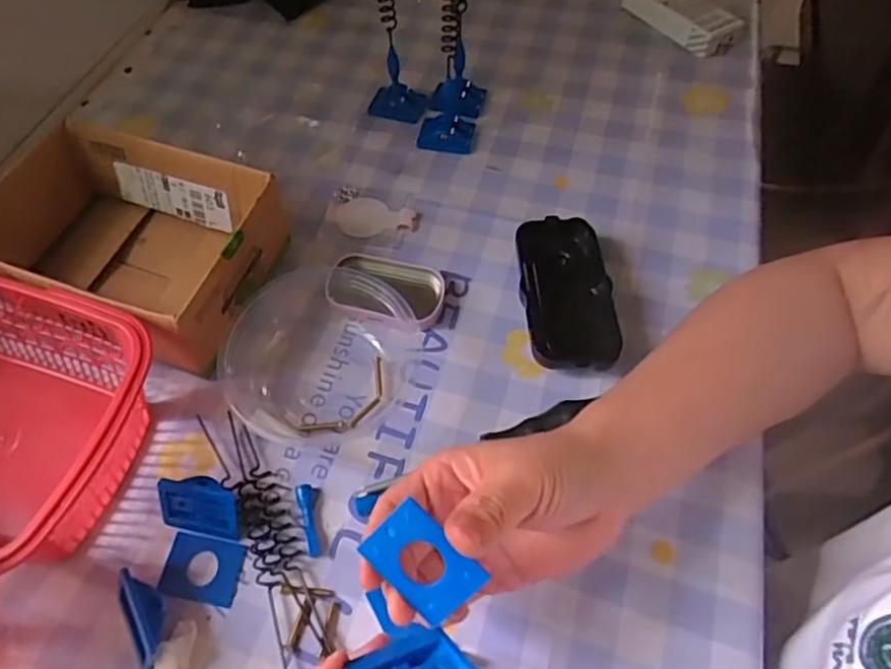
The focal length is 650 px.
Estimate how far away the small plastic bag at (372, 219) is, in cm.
48.9
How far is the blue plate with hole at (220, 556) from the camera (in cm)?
35.2
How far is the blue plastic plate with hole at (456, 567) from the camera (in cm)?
24.5
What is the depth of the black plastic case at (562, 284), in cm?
41.9
